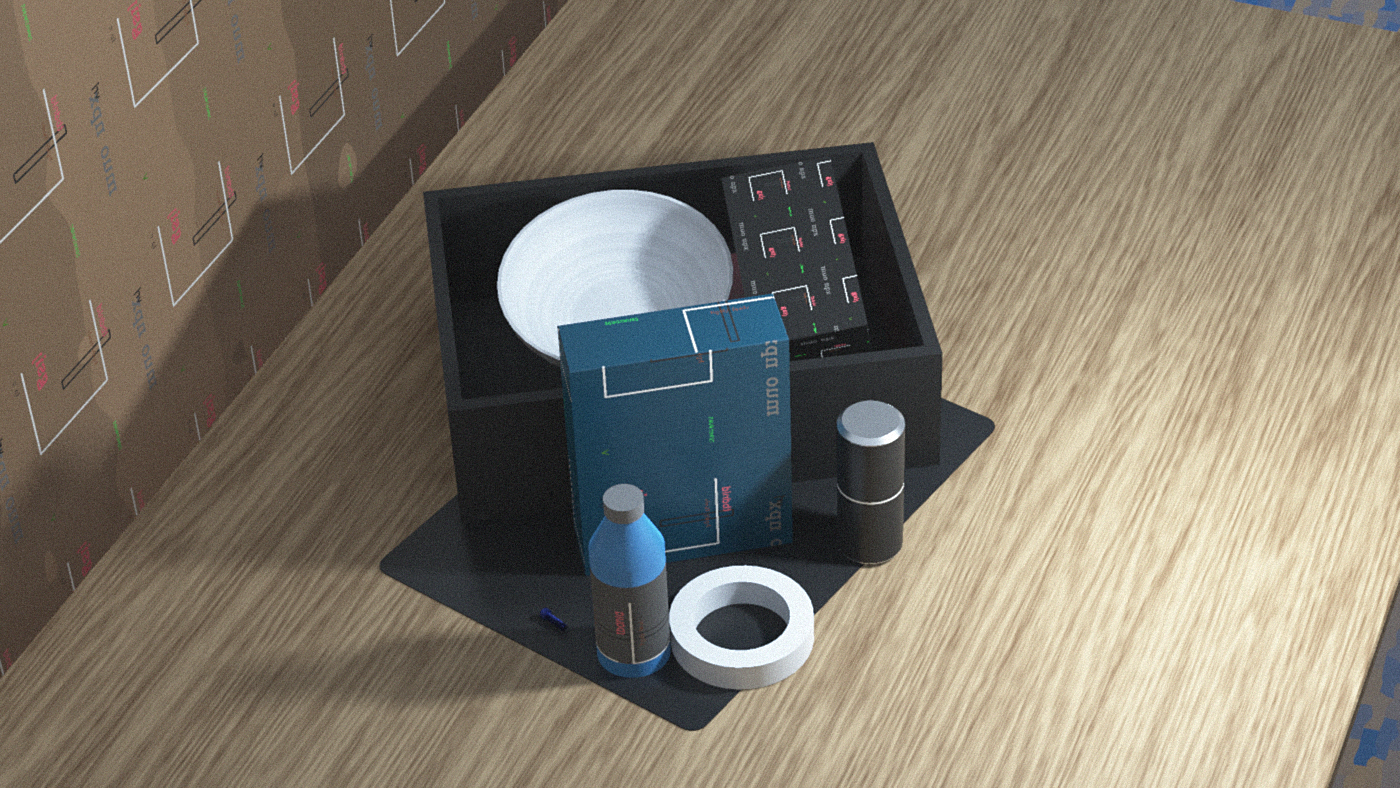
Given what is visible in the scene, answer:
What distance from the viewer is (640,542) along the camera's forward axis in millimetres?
2125

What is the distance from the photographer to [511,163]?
107.41 inches

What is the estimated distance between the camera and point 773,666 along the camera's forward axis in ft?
7.144

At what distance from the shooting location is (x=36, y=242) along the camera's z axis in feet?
7.534

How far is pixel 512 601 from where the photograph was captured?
226.8 centimetres

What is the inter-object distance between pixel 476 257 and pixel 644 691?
513 millimetres

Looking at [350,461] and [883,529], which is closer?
[883,529]

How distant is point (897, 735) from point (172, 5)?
87.3 cm

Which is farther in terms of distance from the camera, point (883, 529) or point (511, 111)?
point (511, 111)

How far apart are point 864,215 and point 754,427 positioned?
389mm

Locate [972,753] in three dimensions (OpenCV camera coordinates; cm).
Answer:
(20.3, 26.8, 212.9)

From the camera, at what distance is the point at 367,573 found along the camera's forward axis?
2300 millimetres

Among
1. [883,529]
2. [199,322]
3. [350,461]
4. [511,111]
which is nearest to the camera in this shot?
[883,529]

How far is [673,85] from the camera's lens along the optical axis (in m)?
2.820

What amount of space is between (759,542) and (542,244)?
33.1cm

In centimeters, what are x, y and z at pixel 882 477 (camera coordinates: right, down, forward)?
(14.2, 6.5, 222.3)

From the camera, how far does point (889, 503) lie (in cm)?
224.4

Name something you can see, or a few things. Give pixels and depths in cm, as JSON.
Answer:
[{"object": "box", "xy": [683, 423], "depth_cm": 220.4}, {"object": "bolt", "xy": [552, 619], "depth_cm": 224.1}]
